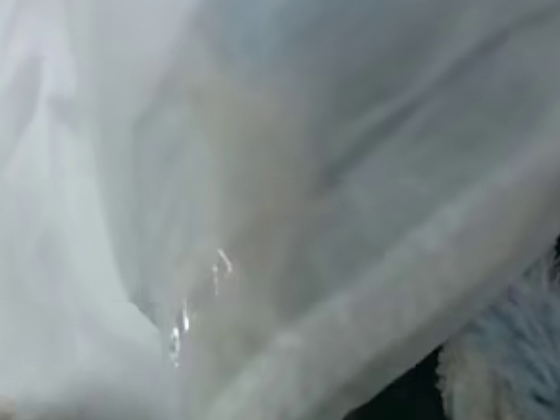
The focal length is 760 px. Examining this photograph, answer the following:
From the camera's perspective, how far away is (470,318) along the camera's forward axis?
0.063m

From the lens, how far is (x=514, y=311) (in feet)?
0.203

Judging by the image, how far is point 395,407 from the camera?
63mm

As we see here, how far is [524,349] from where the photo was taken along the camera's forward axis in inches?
2.35
